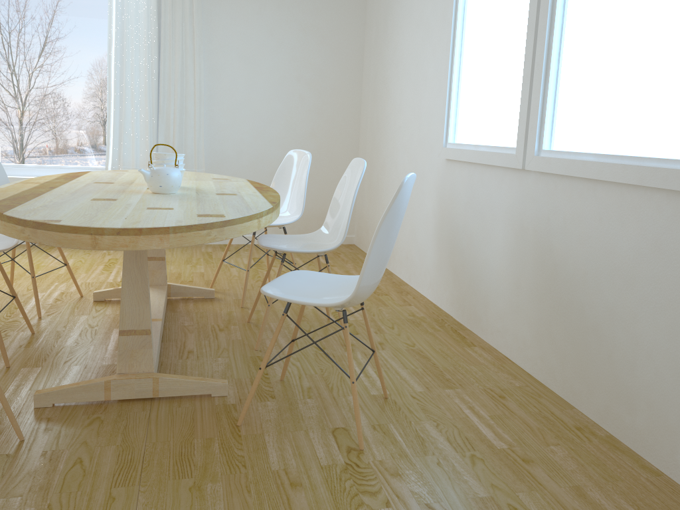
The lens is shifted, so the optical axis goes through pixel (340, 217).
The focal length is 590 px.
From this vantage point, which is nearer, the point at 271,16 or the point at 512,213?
the point at 512,213

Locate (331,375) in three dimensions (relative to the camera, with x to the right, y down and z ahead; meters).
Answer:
(-0.04, 0.67, 2.50)

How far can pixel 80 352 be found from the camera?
2.61 m

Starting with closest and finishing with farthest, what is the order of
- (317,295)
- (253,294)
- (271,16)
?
1. (317,295)
2. (253,294)
3. (271,16)

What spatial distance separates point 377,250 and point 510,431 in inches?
33.2

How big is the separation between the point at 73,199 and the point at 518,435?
183 cm

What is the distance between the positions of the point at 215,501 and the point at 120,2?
413 cm

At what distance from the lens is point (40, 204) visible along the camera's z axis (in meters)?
2.04

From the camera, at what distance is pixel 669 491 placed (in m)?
1.78

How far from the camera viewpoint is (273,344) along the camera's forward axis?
2.03 m

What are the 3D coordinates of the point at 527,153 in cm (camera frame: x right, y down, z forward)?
(82, -28, 257)

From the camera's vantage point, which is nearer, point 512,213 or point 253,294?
point 512,213

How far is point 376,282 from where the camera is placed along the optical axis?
200cm

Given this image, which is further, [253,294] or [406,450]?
[253,294]

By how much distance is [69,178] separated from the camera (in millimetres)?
2965

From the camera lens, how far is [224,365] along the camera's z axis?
2.55 metres

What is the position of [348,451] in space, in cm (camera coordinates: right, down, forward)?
(3, 76, 191)

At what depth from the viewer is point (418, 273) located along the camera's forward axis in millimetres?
3901

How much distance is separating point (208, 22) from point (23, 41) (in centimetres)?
144

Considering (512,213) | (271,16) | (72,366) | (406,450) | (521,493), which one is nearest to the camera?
(521,493)

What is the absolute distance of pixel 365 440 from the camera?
1984 millimetres

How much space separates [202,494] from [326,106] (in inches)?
156

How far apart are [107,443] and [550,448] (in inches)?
57.7
